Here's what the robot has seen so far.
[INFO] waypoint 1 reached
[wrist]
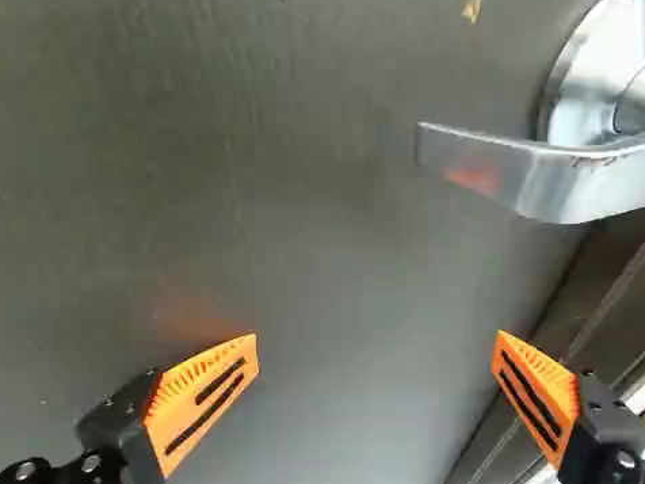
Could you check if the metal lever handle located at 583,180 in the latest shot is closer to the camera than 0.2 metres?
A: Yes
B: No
A
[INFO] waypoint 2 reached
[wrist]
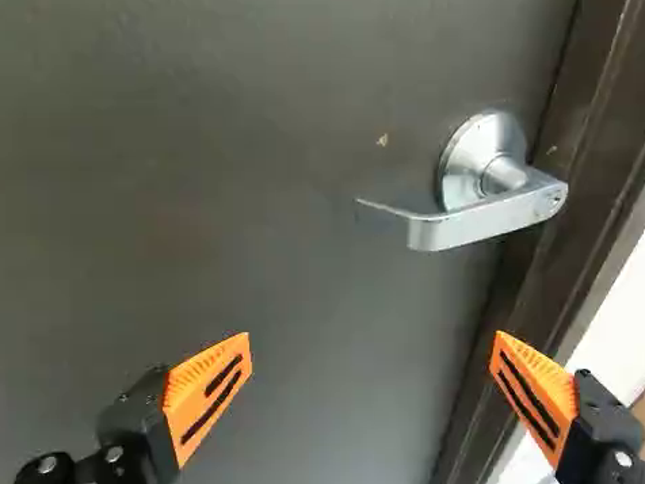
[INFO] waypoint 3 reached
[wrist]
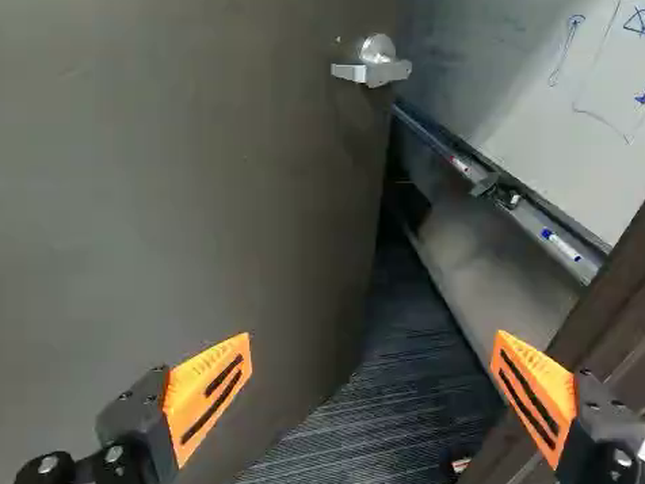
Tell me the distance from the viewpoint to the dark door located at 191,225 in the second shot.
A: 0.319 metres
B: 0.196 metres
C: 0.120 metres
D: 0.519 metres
B
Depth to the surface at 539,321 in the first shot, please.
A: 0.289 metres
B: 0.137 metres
A
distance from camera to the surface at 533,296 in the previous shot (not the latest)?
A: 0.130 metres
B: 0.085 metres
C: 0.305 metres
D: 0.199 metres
C
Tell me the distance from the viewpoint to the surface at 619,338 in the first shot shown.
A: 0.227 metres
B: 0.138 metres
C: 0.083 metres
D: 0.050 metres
A
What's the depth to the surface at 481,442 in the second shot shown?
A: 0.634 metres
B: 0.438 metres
B
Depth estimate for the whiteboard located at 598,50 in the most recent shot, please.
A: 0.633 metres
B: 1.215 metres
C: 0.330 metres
A
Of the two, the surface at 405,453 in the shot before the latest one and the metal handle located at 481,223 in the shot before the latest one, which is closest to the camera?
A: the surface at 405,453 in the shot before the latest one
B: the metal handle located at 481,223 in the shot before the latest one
B
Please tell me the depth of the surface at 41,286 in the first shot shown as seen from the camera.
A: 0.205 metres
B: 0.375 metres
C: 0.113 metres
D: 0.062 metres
C
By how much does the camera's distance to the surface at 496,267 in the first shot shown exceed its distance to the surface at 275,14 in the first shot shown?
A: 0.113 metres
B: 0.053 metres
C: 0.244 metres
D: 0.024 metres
A
